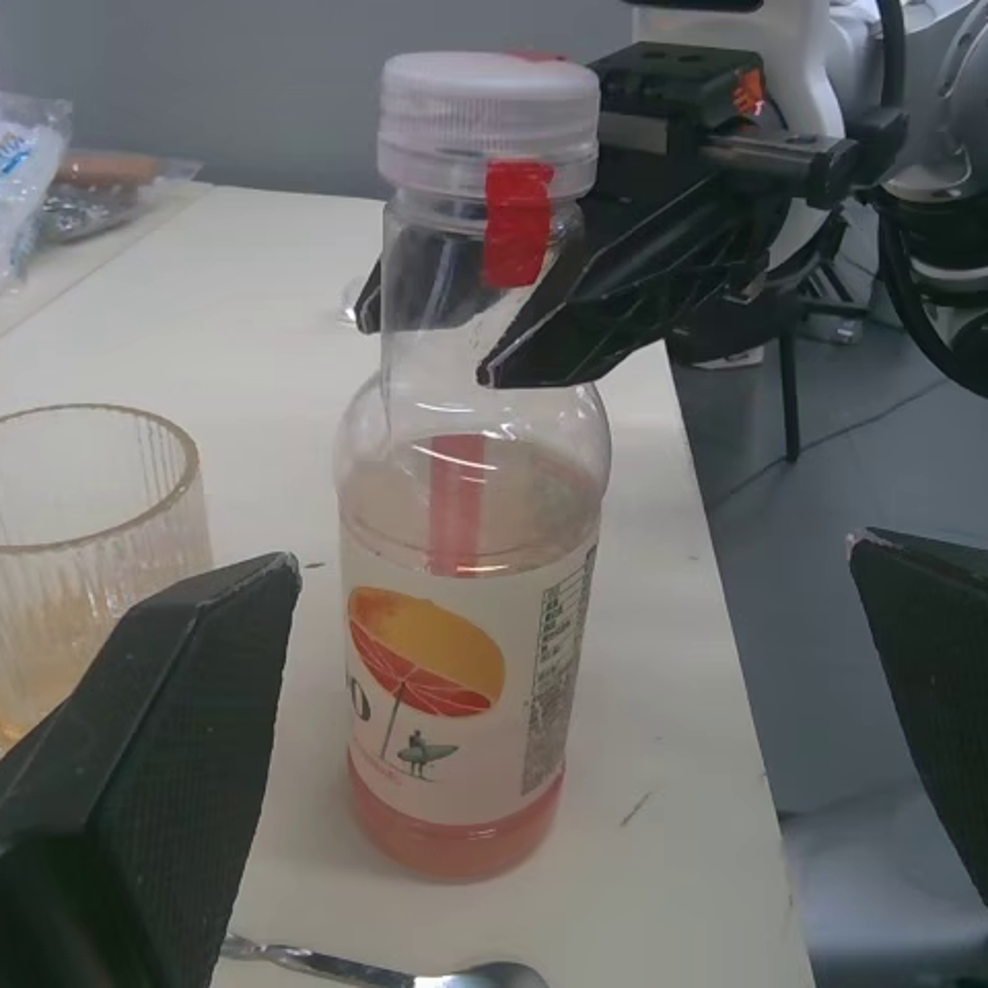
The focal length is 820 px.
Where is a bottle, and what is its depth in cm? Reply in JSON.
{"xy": [470, 484], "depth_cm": 16.6}
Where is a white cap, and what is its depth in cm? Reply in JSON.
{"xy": [462, 112], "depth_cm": 13.1}
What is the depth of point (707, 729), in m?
0.272
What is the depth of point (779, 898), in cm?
22.5
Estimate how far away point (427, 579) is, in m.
0.173
